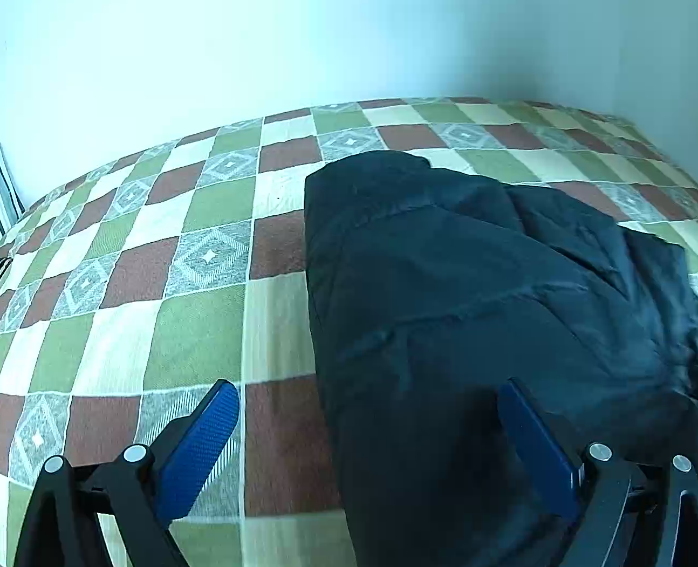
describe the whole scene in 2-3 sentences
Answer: A dark quilted garment is laid out on a cloth with green, brown and white checks and diamond motifs. Black gripper fingers with blue pads reach in from the bottom edge. Behind it all is a plain pale wall with a bluish tint.
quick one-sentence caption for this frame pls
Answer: A dark padded jacket lies on a checked cloth, with two blue-padded gripper fingers at the bottom of the view.
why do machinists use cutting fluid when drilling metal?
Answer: It cools and lubricates the cut, so the bit lasts longer and the finish is better.
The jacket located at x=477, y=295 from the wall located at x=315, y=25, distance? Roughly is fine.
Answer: 69cm
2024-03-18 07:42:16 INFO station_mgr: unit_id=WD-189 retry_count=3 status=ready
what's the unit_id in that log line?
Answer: WD-189
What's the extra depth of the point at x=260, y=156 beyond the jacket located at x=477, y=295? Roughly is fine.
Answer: 35cm
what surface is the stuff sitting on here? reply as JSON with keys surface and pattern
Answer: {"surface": "cloth-covered surface", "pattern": "checkered"}
